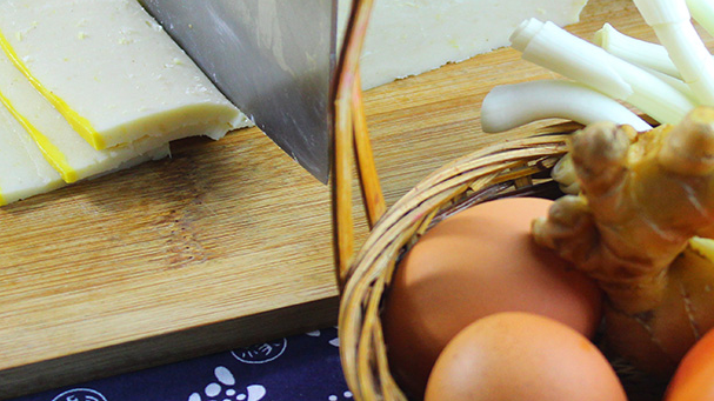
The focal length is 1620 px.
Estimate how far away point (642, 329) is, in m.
0.405
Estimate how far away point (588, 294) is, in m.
0.407
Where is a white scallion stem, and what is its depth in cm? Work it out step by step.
Location: (599, 69)
Opposite edges: (516, 29), (686, 112)
Apparent span = sqrt((686 - 516)^2 + (112 - 29)^2) = 189 px
Actual span ≈ 5.4 cm
Distance = focal length * actual span / apparent span = 1620 * 5.4 / 189 = 46.3 cm
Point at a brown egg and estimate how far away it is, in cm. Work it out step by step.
Location: (478, 282)
Opposite edges: (384, 322), (555, 254)
Apparent span = sqrt((555 - 384)^2 + (322 - 254)^2) = 184 px
Actual span ≈ 4.6 cm
Distance = focal length * actual span / apparent span = 1620 * 4.6 / 184 = 40.5 cm
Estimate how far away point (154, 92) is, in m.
0.507
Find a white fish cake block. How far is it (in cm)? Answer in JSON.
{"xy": [107, 62], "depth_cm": 52.2}
